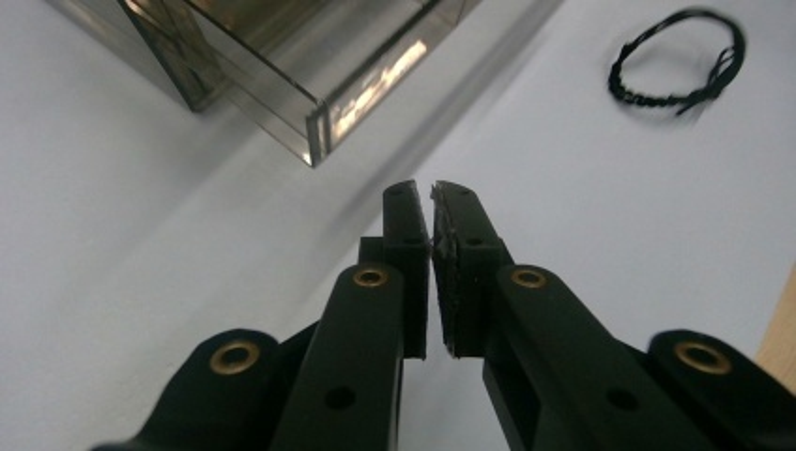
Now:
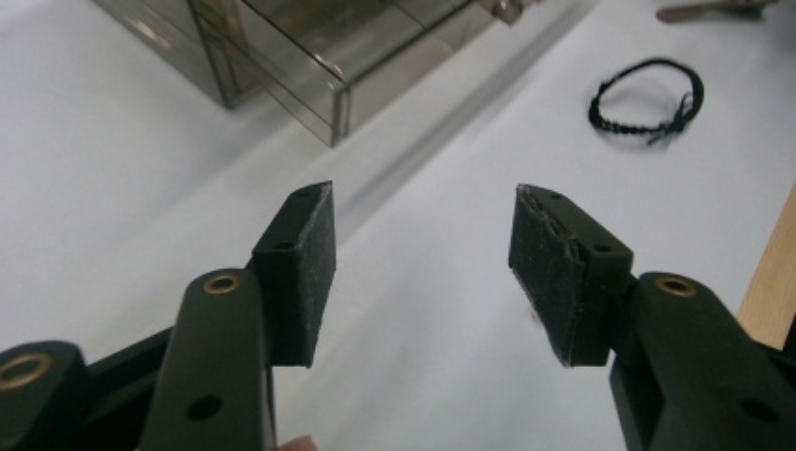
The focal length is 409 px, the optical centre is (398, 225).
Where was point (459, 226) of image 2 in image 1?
hidden
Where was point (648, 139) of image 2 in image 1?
[677, 110]
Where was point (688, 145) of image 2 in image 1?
[724, 111]
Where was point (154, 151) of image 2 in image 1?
[118, 170]
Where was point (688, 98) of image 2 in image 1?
[726, 54]
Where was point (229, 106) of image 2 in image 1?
[196, 109]
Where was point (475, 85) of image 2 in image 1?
[478, 57]
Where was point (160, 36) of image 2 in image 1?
[104, 31]
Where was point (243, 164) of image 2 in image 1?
[219, 178]
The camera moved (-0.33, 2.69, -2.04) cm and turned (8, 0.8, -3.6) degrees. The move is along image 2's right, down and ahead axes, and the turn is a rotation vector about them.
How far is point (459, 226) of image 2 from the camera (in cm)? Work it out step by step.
In image 1: hidden, so can't triangulate
Depth by eye ≈ 17.9 cm
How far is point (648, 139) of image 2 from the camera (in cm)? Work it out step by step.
In image 1: (677, 110)
Lens distortion: small
Corrected for the turn = (677, 110) rotated by (-8, -0.8, 3.6) degrees = (666, 187)
Shift in y = 187 − 139 = 48 px
Pixels from centre = 187 − 225 = -38 px
Depth = (focal length × move down − pixels from centre × move ahead) / shift = (409 × 2.69 − (-38) × (-2.04)) / 48 = (1100.21 − 77.52) / 48 = 1022.69 / 48 = 21.3 cm
